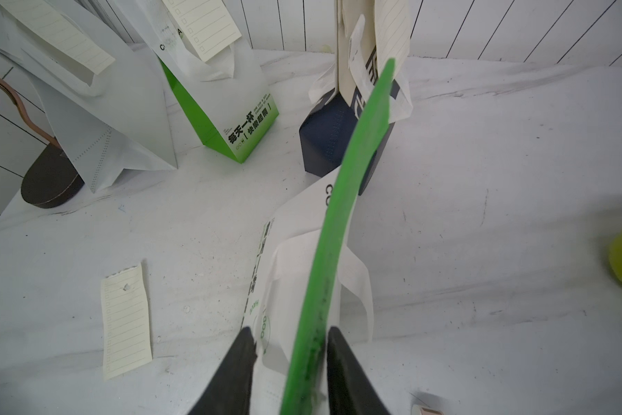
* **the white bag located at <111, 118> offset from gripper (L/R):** left 0.25 metres
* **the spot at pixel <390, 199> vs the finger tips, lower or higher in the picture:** higher
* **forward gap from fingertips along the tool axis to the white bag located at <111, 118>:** 0.27 metres
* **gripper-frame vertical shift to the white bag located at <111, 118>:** up 0.05 metres
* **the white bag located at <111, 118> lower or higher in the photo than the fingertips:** higher
